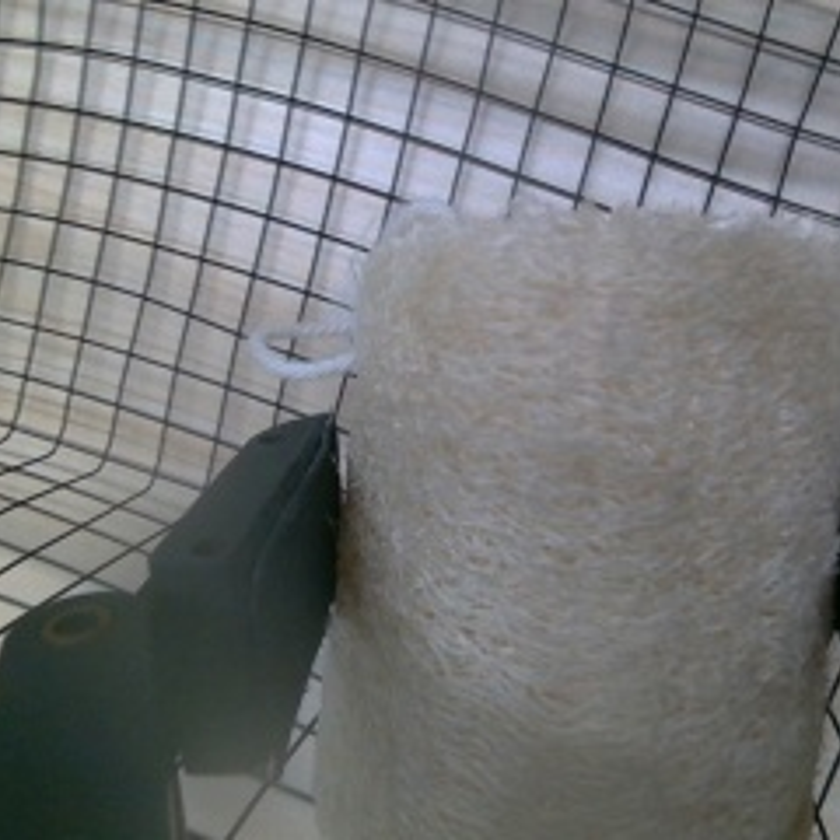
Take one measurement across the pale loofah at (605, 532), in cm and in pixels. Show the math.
Actual size: about 5.2 cm
Edge pixels: (344, 514), (836, 548)
Apparent size = sqrt((836 - 344)^2 + (548 - 514)^2) = 493 px
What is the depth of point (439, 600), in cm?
7.4
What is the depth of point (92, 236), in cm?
17.5
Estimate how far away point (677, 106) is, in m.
0.144
